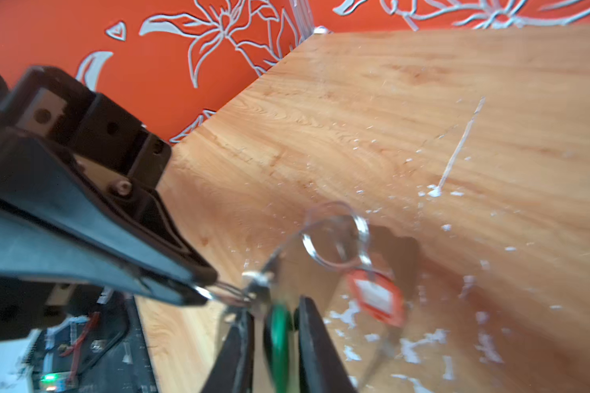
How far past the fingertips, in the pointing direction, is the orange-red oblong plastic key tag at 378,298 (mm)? 112 millimeters
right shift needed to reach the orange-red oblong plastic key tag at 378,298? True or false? true
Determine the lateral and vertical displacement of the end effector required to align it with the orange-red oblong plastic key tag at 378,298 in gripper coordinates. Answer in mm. 94 millimeters to the right, 133 millimeters down
